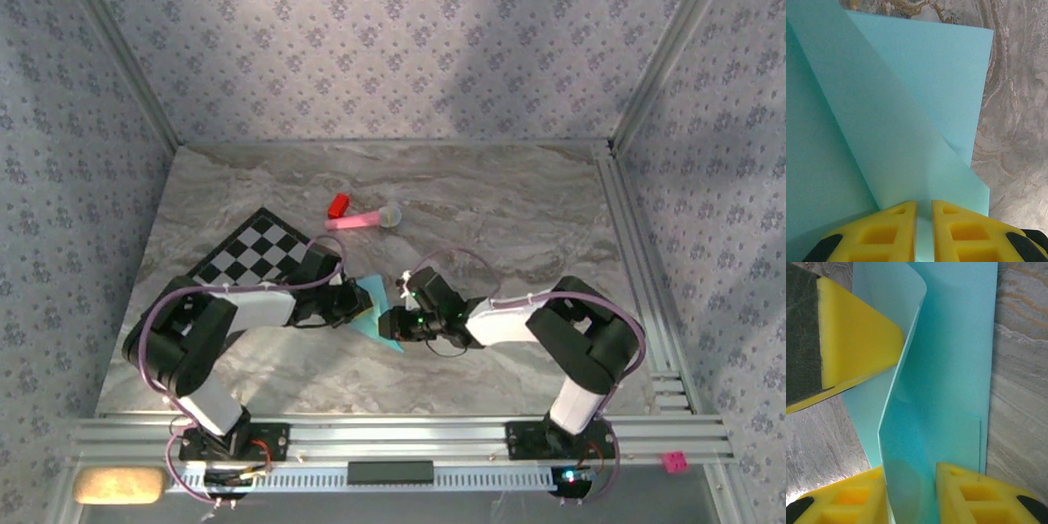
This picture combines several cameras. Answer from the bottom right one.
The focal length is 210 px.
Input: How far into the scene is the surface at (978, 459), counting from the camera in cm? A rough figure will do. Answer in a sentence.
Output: The camera is 8 cm from the surface at (978, 459).
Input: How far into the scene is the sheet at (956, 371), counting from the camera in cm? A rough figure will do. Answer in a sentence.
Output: The camera is 9 cm from the sheet at (956, 371).
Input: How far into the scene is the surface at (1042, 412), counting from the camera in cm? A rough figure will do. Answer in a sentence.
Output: The camera is 7 cm from the surface at (1042, 412).
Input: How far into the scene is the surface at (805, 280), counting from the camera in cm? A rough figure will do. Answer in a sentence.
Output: The camera is 6 cm from the surface at (805, 280).
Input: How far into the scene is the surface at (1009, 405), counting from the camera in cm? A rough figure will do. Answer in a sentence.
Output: The camera is 8 cm from the surface at (1009, 405).
